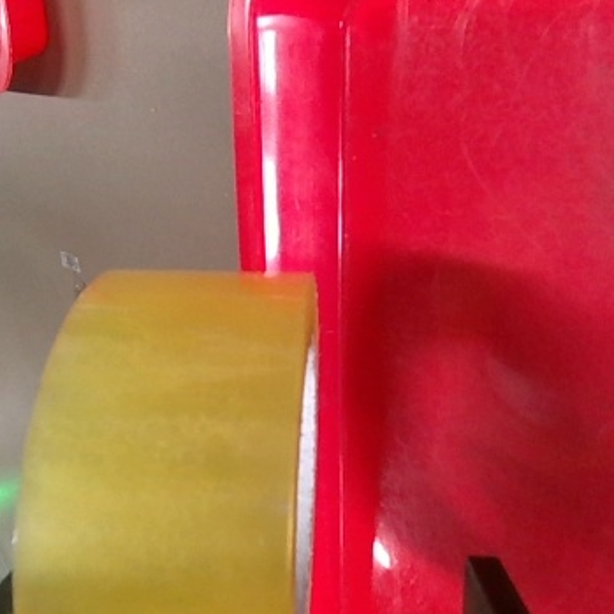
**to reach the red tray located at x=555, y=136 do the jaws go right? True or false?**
true

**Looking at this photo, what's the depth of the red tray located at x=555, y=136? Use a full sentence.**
As far as I can tell, the red tray located at x=555, y=136 is 170 millimeters from the camera.

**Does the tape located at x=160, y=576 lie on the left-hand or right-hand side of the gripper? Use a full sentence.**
To center on the tape located at x=160, y=576, the arm must translate left.

